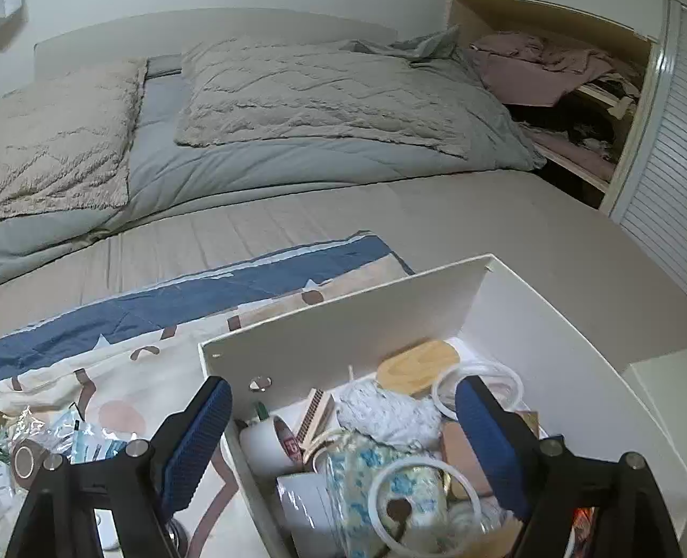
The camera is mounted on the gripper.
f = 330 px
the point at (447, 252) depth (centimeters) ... 51.0
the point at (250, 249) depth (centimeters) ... 46.8
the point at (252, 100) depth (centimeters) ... 55.2
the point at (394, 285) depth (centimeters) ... 24.5
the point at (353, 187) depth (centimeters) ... 65.9
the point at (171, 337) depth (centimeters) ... 28.1
